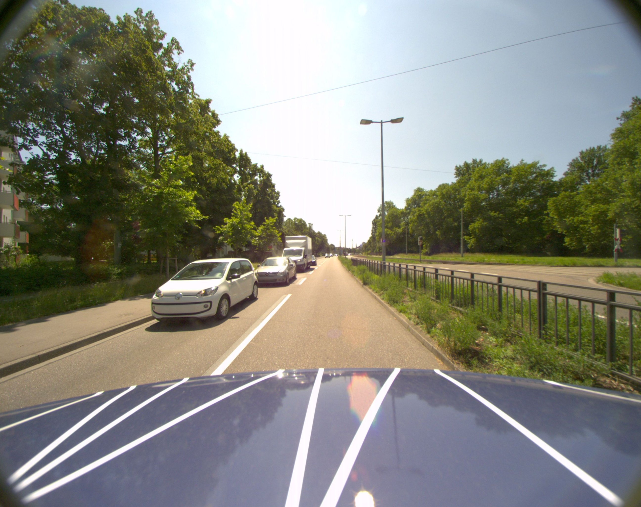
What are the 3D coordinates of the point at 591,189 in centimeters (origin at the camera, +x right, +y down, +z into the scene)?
(4104, -1004, 3422)

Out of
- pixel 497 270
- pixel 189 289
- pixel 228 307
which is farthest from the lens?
pixel 497 270

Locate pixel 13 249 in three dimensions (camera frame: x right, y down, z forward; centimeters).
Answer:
(-2549, -53, 1859)

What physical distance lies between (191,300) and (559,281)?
16.9 meters

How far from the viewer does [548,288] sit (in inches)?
403

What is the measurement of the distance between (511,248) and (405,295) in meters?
57.6

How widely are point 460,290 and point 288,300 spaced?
214 inches

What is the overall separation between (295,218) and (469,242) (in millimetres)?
45409

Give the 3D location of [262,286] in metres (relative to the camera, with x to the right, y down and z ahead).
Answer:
(-3.13, 1.61, 11.90)

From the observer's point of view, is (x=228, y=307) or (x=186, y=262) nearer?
(x=228, y=307)

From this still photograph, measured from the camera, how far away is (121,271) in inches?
497

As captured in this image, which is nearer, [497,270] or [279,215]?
[497,270]

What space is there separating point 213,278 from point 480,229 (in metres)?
59.5

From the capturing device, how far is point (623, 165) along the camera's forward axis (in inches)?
1341

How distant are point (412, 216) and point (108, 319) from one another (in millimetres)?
75307

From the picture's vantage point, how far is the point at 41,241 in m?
40.8

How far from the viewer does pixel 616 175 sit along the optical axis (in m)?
32.9

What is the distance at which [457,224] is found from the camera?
5826 centimetres

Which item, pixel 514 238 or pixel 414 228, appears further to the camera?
pixel 414 228

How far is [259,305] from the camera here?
24.8 ft

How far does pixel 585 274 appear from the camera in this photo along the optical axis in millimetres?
14314

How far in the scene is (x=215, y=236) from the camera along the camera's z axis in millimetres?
23845

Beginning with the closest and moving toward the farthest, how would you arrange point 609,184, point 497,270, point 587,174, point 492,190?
1. point 497,270
2. point 609,184
3. point 492,190
4. point 587,174
